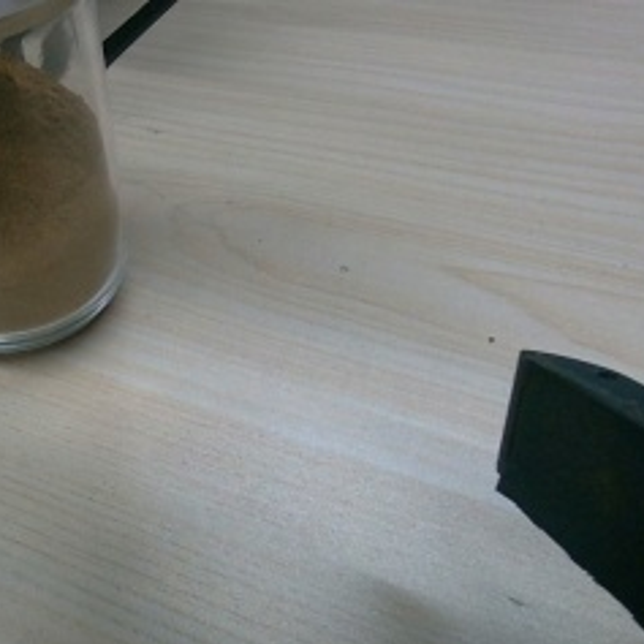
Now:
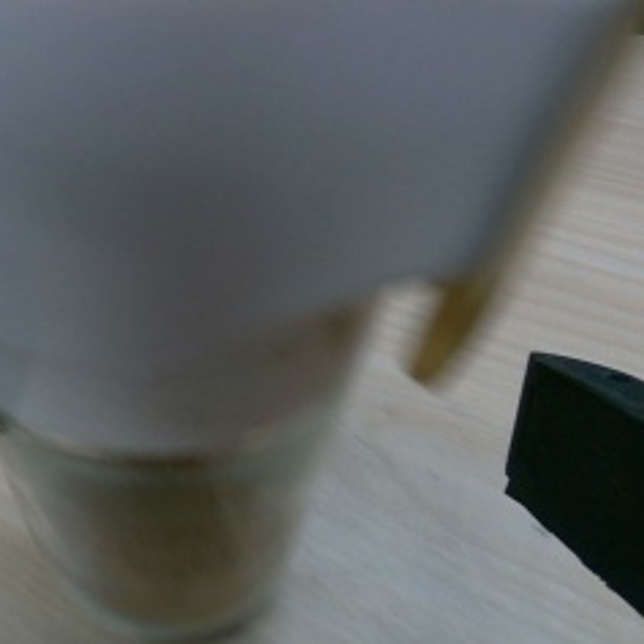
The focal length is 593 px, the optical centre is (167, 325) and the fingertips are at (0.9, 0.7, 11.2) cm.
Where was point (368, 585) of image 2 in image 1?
[195, 316]
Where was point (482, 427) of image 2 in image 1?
[309, 208]
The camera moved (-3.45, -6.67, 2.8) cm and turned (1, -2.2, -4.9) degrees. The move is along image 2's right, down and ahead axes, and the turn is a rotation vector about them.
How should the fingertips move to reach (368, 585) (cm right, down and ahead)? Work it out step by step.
In image 1: (195, 316)
Lens distortion: small
With the camera's turn undone = (195, 316) rotated by (-1, 2.2, 4.9) degrees = (218, 330)
Parallax in y = 330 - 585 = -255 px
Pixels from centre = 330 - 325 = 5 px
Depth = (focal length × move down - pixels from centre × move ahead) / parallax = (593 × (-6.67) - 5 × 2.8) / (-255) = (-3955.31 - 14) / (-255) = -3969.31 / (-255) = 15.6 cm
Right of the camera = (x - centre x) × depth / focal length = (368 - 167) × 15.6 / 593 = 5.3 cm
Down from the camera = (y - centre y) × depth / focal length = (585 - 325) × 15.6 / 593 = 6.8 cm
Offset = (right, down, depth) - fingertips = (5.3, 6.8, 15.6) - (0.9, 0.7, 11.2) = (4.4, 6.1, 4.4) cm
Would the fingertips close on that exact spot? no
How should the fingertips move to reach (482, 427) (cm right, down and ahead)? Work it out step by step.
In image 1: (309, 208)
Lens distortion: small
With the camera's turn undone = (309, 208) rotated by (-1, 2.2, 4.9) degrees = (342, 231)
Parallax in y = 231 - 427 = -196 px
Pixels from centre = 231 - 325 = -94 px
Depth = (focal length × move down - pixels from centre × move ahead) / parallax = (593 × (-6.67) - (-94) × 2.8) / (-196) = (-3955.31 - (-263.2)) / (-196) = -3692.11 / (-196) = 18.8 cm
Right of the camera = (x - centre x) × depth / focal length = (482 - 167) × 18.8 / 593 = 10.0 cm
Down from the camera = (y - centre y) × depth / focal length = (427 - 325) × 18.8 / 593 = 3.2 cm
Offset = (right, down, depth) - fingertips = (10.0, 3.2, 18.8) - (0.9, 0.7, 11.2) = (9.1, 2.5, 7.6) cm
Would the fingertips close on that exact spot? no
